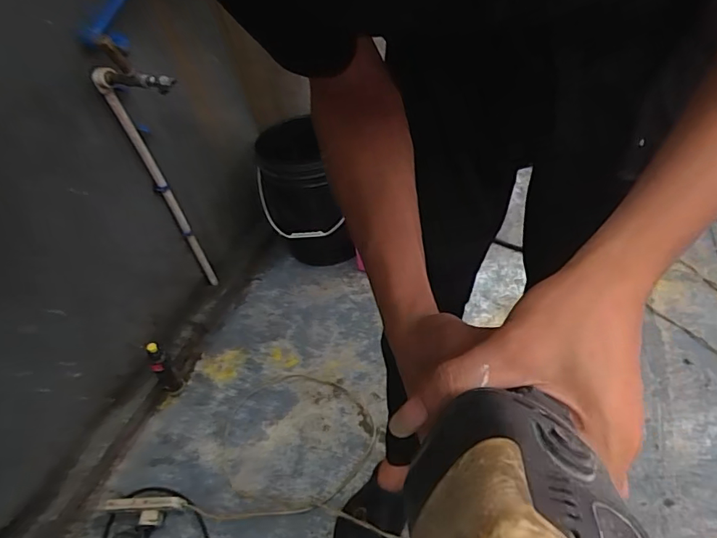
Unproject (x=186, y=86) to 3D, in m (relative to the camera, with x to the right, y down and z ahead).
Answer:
(-0.437, -0.470, 1.314)

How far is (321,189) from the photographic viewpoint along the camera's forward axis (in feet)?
4.793

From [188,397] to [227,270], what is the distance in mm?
366

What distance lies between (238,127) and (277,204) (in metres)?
0.268

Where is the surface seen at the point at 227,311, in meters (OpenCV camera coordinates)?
(-0.368, 0.120, 1.447)

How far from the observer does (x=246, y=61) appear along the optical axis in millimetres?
1440

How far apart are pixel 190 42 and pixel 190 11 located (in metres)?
0.089

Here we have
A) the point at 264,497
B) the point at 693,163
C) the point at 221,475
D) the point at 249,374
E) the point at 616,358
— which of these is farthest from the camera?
the point at 249,374

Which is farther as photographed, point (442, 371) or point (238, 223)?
point (238, 223)

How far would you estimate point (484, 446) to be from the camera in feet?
0.537

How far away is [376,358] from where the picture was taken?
1.253 metres

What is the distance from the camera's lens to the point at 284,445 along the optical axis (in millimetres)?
1116

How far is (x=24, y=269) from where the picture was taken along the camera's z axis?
3.254 ft

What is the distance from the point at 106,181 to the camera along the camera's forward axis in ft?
3.685

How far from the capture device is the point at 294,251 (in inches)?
62.30

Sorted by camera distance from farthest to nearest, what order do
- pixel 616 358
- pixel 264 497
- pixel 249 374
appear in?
pixel 249 374, pixel 264 497, pixel 616 358

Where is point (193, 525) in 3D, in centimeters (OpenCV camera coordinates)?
(-33.8, 53.2, 105.7)

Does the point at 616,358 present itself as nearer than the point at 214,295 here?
Yes

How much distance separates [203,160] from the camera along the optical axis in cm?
134.6

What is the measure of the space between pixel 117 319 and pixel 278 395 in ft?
1.344

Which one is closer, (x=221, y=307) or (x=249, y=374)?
(x=249, y=374)

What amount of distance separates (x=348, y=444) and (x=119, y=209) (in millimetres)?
732

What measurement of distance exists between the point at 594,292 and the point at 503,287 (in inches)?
46.38
